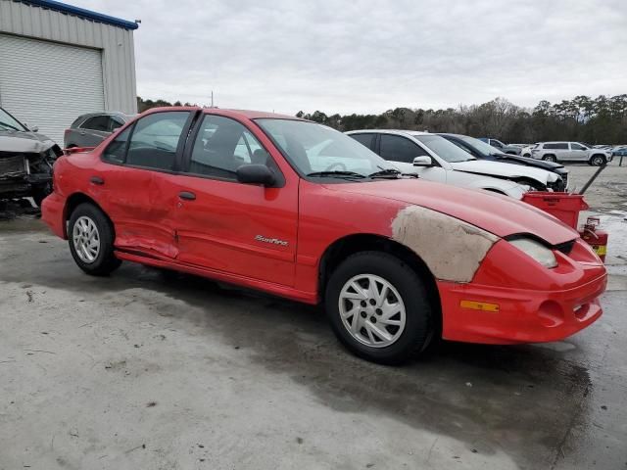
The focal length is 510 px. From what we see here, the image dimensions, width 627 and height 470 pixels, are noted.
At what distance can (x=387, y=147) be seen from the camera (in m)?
7.93

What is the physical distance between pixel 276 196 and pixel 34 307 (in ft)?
6.97

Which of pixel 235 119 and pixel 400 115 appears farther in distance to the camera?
pixel 400 115

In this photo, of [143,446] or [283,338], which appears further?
[283,338]

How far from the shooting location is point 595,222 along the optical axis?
4801 mm

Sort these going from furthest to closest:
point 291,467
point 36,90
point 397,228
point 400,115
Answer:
point 400,115 → point 36,90 → point 397,228 → point 291,467

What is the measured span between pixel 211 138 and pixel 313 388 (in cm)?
213

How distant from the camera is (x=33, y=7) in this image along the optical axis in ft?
45.5

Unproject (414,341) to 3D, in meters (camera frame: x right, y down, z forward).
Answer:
(0.59, 0.62, 2.96)

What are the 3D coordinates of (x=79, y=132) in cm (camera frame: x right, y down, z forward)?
(-570, -250, 1248)

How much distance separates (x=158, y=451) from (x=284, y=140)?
2.28m

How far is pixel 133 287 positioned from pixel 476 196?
299cm

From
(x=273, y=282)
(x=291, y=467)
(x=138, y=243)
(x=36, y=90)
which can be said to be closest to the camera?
(x=291, y=467)

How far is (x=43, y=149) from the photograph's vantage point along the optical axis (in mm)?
8102

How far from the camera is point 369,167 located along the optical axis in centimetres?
401

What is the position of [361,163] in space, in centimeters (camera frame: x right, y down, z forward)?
(38, -57, 405)

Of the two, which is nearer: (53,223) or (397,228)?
(397,228)

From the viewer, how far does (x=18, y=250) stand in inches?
233

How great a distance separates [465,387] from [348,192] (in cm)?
136

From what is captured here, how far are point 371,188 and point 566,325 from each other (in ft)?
4.61

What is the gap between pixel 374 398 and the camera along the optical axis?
2.76m

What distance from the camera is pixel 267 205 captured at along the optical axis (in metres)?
3.48

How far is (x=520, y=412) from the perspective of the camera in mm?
2686
